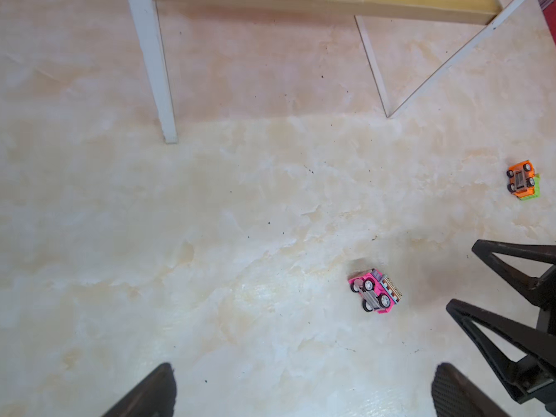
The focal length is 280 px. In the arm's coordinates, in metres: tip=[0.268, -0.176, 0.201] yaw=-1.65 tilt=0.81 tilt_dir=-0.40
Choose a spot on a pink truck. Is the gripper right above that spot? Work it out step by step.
Pink truck: at (374, 286)
Where the gripper would land: (245, 329)
Gap right in the picture ~ 0.129 m
Gap up in the picture ~ 0.038 m
Picture right, in the arm's axes = (cos(yaw), sin(yaw)) = (cos(-1.65), sin(-1.65)) = (-0.079, -0.997)
Picture up, in the arm's axes = (-sin(yaw), cos(yaw)) = (0.997, -0.079)
Move = gap right * picture right + gap up * picture up = 0.129 * (-0.079, -0.997) + 0.038 * (0.997, -0.079) = (0.028, -0.132) m
Goal = tip + move = (0.268, -0.176) + (0.028, -0.132) = (0.296, -0.308) m
Distance to move = sqrt(0.028**2 + (-0.132)**2) = 0.135 m
Lined up (within 0.02 m)? 0.135 >= 0.02, so no
